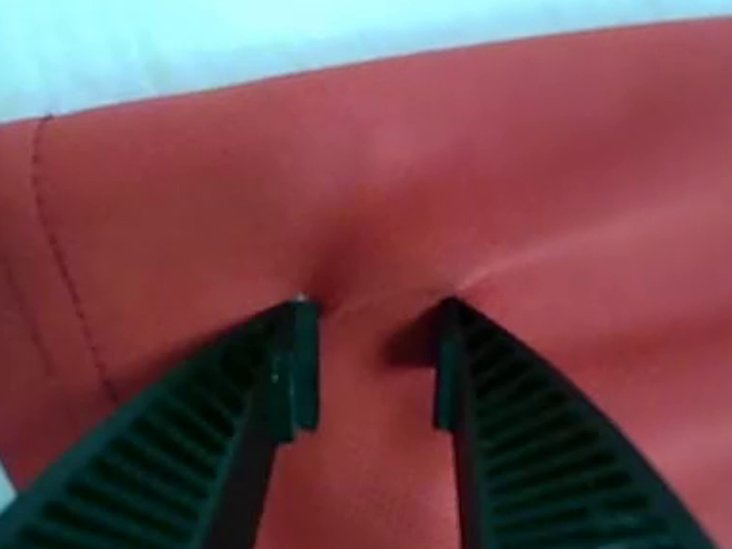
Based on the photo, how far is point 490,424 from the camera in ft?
0.337

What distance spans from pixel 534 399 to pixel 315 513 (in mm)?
57

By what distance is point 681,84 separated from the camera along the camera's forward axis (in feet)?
0.418

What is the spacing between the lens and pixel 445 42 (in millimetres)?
130

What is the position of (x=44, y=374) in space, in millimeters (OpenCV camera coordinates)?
(-49, 15, 133)

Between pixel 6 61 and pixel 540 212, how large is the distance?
0.269ft

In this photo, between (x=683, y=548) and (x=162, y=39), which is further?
(x=162, y=39)

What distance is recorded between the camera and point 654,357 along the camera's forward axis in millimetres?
151

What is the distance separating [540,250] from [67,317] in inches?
2.87

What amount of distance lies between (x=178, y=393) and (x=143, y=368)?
1.03 inches

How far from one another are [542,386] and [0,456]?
91 mm

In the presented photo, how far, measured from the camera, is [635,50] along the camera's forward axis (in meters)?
0.126

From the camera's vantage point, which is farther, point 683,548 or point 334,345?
point 334,345

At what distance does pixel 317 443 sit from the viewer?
14.3 centimetres

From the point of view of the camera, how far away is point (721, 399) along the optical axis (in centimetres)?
15.5

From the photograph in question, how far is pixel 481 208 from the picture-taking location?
0.426 ft

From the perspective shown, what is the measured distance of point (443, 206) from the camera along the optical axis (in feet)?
0.422

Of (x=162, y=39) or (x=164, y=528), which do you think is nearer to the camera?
(x=164, y=528)

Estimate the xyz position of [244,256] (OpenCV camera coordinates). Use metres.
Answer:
(-0.018, -0.003, 0.128)

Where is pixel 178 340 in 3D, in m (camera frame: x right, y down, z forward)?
(-0.028, 0.010, 0.131)

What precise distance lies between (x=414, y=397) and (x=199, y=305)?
1.52 inches
